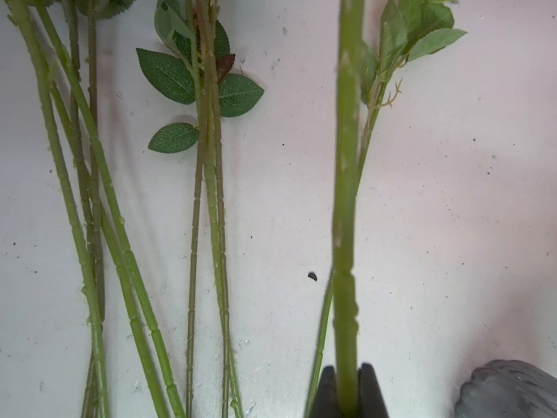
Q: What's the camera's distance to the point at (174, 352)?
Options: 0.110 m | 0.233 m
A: 0.233 m
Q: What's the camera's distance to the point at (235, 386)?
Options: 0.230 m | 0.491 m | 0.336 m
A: 0.230 m
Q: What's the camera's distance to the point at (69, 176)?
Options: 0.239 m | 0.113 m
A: 0.239 m
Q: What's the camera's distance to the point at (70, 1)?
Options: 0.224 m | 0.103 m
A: 0.224 m
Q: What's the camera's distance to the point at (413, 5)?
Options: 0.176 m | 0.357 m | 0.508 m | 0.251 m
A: 0.251 m
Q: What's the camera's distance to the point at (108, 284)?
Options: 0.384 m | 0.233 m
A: 0.233 m
